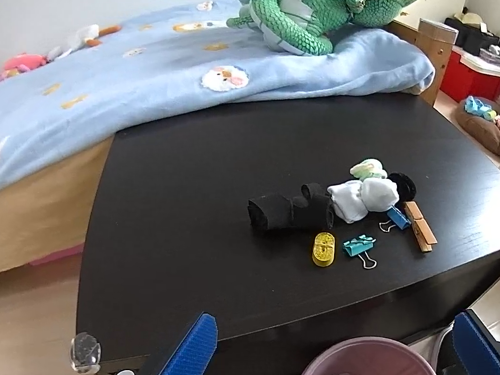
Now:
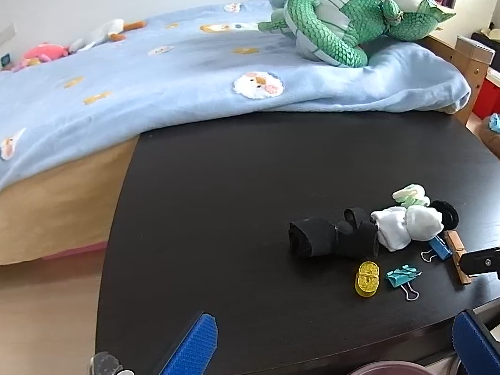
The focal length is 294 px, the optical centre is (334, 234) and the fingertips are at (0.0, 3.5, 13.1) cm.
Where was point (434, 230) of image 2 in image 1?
[389, 199]
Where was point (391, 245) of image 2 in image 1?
[348, 217]
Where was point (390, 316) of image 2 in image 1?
[347, 284]
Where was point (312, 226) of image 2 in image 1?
[269, 202]
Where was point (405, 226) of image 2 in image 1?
[360, 198]
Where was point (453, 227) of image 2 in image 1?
[411, 197]
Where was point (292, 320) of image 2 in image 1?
[252, 291]
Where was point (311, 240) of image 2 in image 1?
[268, 215]
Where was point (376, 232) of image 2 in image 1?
[329, 204]
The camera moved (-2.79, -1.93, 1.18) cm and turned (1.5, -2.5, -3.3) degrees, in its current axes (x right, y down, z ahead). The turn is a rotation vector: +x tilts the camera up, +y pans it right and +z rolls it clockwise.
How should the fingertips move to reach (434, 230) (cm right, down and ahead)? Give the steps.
In image 1: (389, 199)
Lens distortion: too large to triangulate
Depth by eye: about 27.6 cm
Right of the camera: about 9.7 cm
Down from the camera: about -0.5 cm
Offset = (right, down, depth) - fingertips = (9.7, -0.5, 27.6) - (0.0, 3.5, 13.1) = (9.7, -4.0, 14.5) cm
If I closed now, would that point be between the fingertips? no
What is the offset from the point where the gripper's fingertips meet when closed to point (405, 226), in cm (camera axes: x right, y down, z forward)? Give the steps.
In image 1: (360, 198)
Lens distortion: small
Without the rotation = (360, 198) rotated by (-1.5, 2.5, 3.3) degrees = (375, 208)
Parallax in x = 375 - 405 = -30 px
Pixels from centre = 375 - 334 = 41 px
Depth = (focal length * move right - pixels from centre * move ahead) / parallax = (294 * (-2.79) - 41 * 1.18) / (-30) = (-820.26 - 48.38) / (-30) = -868.64 / (-30) = 29.0 cm
Right of the camera = (x - centre x) * depth / focal length = (405 - 334) * 29.0 / 294 = 7.0 cm
Down from the camera = (y - centre y) * depth / focal length = (226 - 234) * 29.0 / 294 = -0.8 cm
Offset = (right, down, depth) - fingertips = (7.0, -0.8, 29.0) - (0.0, 3.5, 13.1) = (7.0, -4.3, 15.9) cm
If I closed now, would that point be between the fingertips? no
